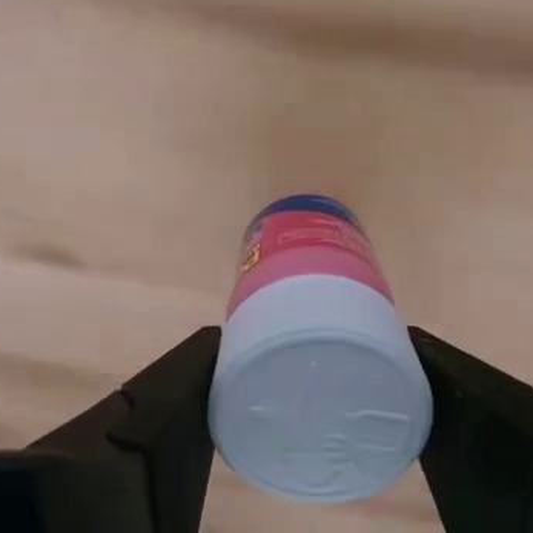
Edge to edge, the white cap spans 3.5 centimetres.
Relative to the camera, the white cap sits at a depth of 7.9 centimetres.
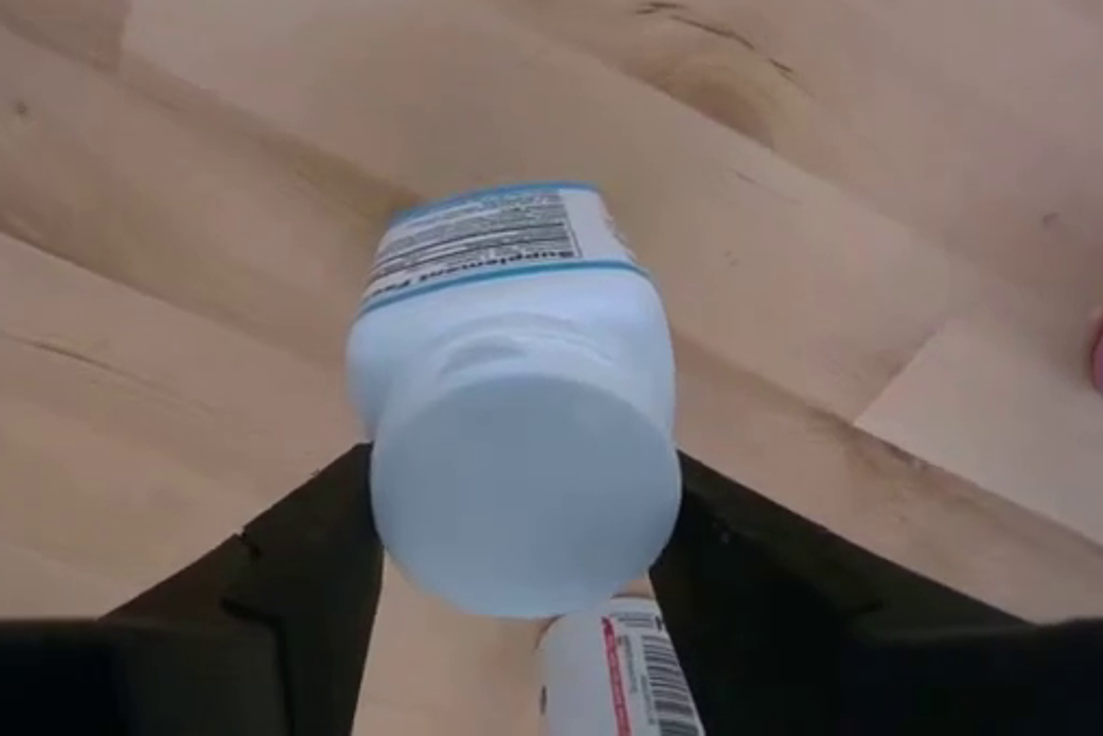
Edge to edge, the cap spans 3.7 centimetres.
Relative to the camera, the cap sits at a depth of 8.6 centimetres.
